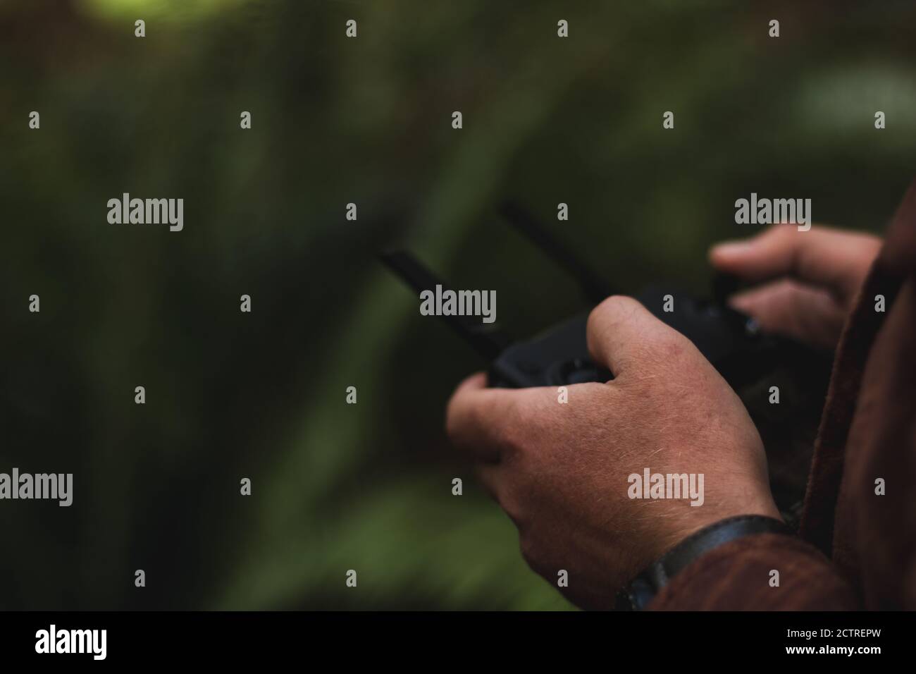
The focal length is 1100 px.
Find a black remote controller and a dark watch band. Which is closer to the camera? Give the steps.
Black remote controller: at (568, 338), depth ≈ 47.9 cm
Dark watch band: at (690, 555), depth ≈ 37.6 cm
Compare the depths: 37.6 < 47.9
Answer: dark watch band
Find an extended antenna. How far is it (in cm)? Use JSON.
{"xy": [458, 323], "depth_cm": 47.8}
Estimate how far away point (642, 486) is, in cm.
40.1
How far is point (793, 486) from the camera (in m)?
0.439
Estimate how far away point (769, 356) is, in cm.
48.1
